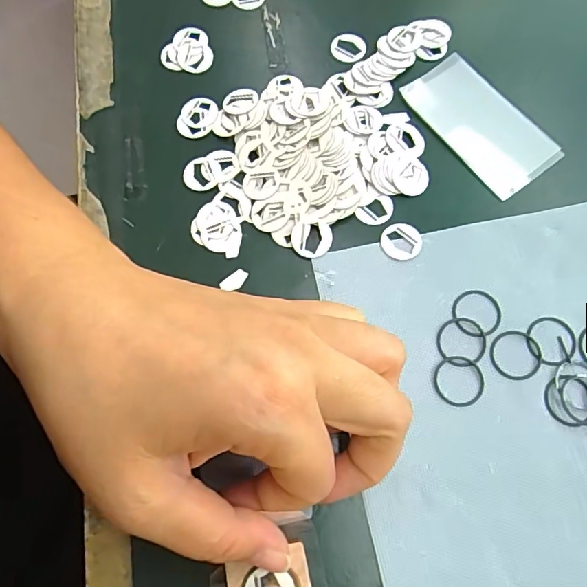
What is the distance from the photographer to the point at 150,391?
133mm

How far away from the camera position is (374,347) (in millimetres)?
170

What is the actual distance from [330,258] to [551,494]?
0.420 feet

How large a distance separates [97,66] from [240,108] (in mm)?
81

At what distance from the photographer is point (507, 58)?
381mm

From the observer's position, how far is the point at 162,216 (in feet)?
0.730

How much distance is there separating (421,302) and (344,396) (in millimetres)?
71

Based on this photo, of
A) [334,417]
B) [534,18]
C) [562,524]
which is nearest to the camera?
[334,417]

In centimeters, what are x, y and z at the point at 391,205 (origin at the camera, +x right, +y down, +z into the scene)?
(4.6, -4.1, 22.3)

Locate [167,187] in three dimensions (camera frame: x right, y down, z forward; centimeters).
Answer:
(-5.9, -5.0, 22.6)

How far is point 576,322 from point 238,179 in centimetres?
16.3

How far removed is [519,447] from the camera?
190mm

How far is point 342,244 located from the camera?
0.711ft

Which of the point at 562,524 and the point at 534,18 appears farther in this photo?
the point at 534,18

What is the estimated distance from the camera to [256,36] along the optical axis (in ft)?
0.842

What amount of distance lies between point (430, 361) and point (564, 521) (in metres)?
0.076

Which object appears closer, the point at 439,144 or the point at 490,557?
the point at 490,557

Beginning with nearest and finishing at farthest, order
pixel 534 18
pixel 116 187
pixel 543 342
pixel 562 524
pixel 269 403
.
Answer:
1. pixel 269 403
2. pixel 562 524
3. pixel 543 342
4. pixel 116 187
5. pixel 534 18

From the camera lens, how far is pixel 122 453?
13.5 cm

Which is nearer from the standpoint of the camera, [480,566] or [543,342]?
[480,566]

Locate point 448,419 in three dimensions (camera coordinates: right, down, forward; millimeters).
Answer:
(62, 51, 193)

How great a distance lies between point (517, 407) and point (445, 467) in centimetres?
3.9

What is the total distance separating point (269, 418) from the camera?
0.134 metres
